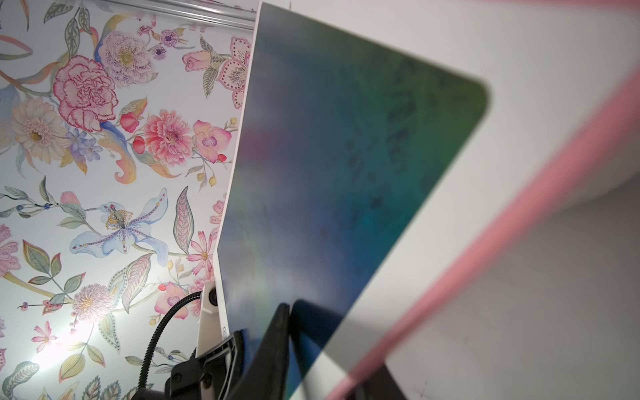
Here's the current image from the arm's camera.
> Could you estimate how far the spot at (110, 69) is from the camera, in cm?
55.5 centimetres.
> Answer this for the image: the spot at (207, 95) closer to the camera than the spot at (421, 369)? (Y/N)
N
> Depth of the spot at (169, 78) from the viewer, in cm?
About 56.8 centimetres.
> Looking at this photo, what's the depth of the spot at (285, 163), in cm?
10.1 centimetres.
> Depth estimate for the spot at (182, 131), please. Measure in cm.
I'd estimate 57.9 centimetres.
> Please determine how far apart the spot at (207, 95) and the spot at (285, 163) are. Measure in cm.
Approximately 58.7 centimetres.
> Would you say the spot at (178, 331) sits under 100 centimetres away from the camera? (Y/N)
Y
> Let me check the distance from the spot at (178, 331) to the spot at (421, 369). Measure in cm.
Straight line: 63.5 centimetres.
